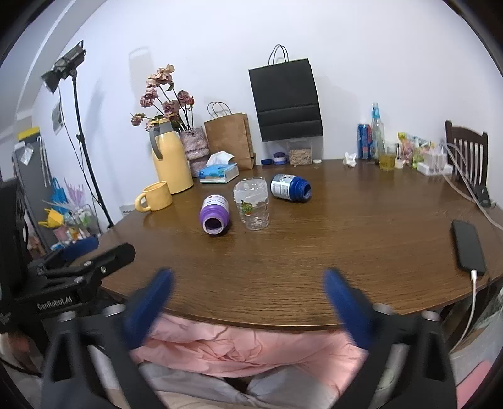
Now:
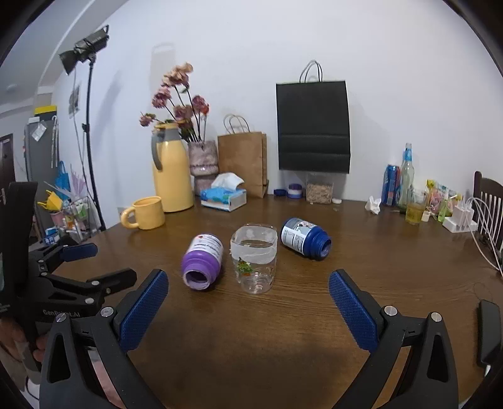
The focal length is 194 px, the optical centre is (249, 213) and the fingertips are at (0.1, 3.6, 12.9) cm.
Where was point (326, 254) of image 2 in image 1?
[309, 196]
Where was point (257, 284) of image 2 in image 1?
[258, 223]
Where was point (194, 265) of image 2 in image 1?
[210, 214]
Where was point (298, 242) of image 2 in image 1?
[284, 190]
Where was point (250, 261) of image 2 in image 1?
[250, 202]
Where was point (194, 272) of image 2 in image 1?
[211, 220]
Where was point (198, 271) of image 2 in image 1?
[214, 217]
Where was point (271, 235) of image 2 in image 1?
[262, 184]
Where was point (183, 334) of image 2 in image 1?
[210, 265]
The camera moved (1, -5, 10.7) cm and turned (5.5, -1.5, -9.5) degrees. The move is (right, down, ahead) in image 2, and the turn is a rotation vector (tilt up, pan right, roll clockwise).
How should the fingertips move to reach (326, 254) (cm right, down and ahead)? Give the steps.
Match in image 1: (309, 196)
Lens distortion: too large to triangulate
Estimated depth: about 35.0 cm
Right of the camera: about 15.0 cm
Down from the camera: about 8.0 cm
Offset = (right, down, depth) - fingertips = (15.0, 8.0, 35.0) - (0.1, 3.6, 12.9) = (14.9, 4.4, 22.1) cm
Would the fingertips close on that exact spot? no
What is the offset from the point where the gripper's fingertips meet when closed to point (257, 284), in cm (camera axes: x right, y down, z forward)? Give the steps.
Match in image 1: (258, 223)
Lens distortion: too large to triangulate
Estimated depth: about 26.9 cm
Right of the camera: about 1.2 cm
Down from the camera: about 10.4 cm
Offset = (right, down, depth) - fingertips = (1.2, 10.4, 26.9) - (0.1, 3.6, 12.9) = (1.1, 6.8, 14.0) cm
Would the fingertips close on that exact spot? no
